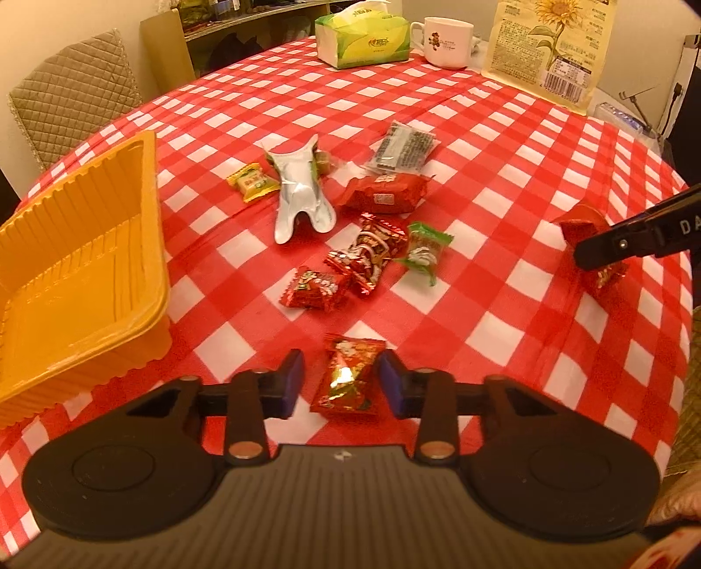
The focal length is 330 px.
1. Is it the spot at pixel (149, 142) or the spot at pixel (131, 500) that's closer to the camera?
The spot at pixel (131, 500)
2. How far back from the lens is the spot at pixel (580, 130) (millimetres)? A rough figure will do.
326 mm
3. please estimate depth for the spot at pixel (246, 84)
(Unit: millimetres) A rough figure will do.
434 mm
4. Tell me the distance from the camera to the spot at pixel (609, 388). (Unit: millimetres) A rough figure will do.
142 mm
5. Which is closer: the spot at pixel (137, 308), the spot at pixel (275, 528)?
The spot at pixel (275, 528)
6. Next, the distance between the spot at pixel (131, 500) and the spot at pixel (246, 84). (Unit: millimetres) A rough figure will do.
535 mm
